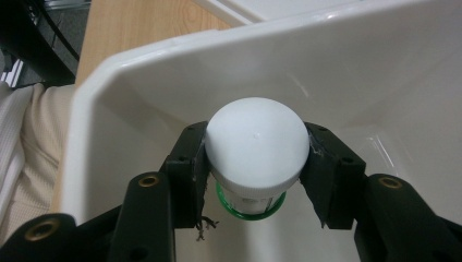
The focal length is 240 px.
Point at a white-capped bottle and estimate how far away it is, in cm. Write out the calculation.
Position in the image: (253, 146)
Endpoints: (212, 169), (308, 137)
Size in pixels = sqrt((308 - 212)**2 + (169 - 137)**2) = 101 px
Physical size ~ 3.5 cm
Distance = focal length * physical size / size in pixels = 240 * 3.5 / 101 = 8.3 cm
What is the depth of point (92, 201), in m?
0.062
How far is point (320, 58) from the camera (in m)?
0.102
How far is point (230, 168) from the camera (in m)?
0.078
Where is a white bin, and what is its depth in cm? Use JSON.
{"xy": [98, 86], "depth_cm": 7.8}
